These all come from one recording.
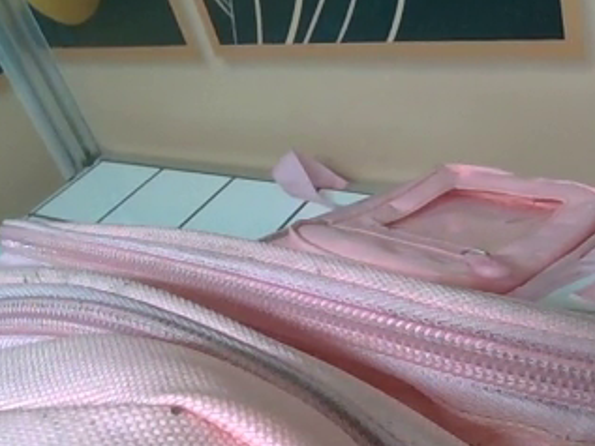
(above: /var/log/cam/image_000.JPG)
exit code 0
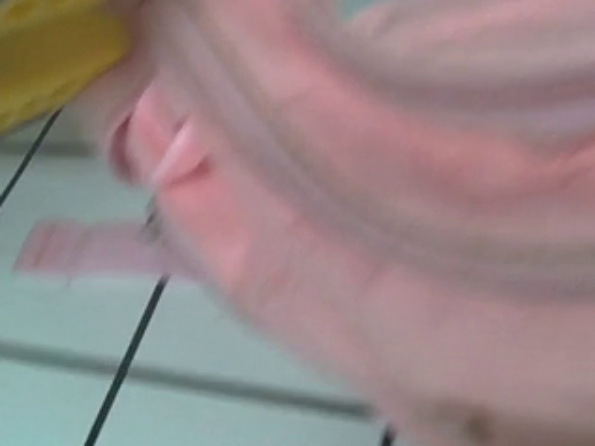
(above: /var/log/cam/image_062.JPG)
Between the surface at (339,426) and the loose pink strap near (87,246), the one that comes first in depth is the surface at (339,426).
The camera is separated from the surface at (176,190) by 24.0 cm.
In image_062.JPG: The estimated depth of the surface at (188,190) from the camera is 23.6 cm.
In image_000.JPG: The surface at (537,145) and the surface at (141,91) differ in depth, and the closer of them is the surface at (537,145).
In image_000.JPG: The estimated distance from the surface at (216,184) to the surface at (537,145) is 30.1 cm.
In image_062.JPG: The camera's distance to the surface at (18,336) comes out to 28.8 cm.
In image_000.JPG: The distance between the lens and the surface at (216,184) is 69.3 cm.
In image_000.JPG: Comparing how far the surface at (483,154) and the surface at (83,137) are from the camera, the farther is the surface at (83,137).
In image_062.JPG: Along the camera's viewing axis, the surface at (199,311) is 26.9 cm out.
